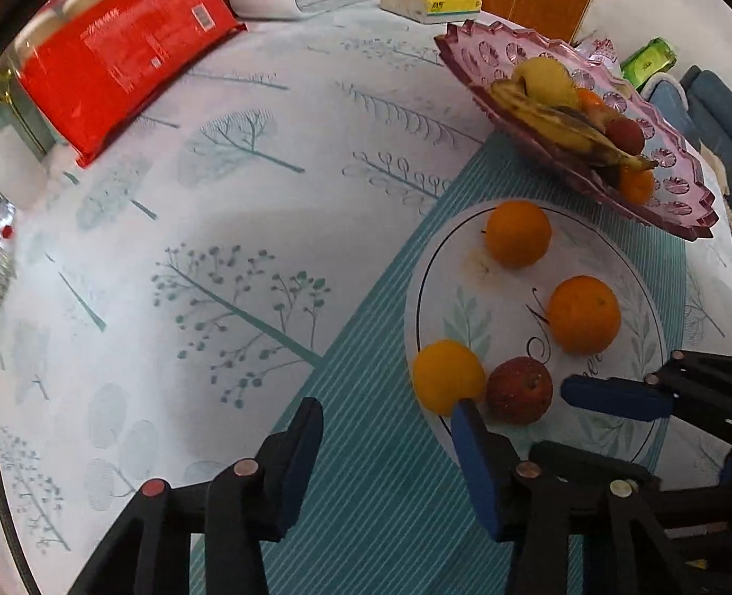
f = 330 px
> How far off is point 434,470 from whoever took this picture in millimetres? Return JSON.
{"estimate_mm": 141}
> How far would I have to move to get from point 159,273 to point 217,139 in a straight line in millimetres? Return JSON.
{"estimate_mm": 126}
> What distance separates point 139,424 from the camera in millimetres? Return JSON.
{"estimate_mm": 142}
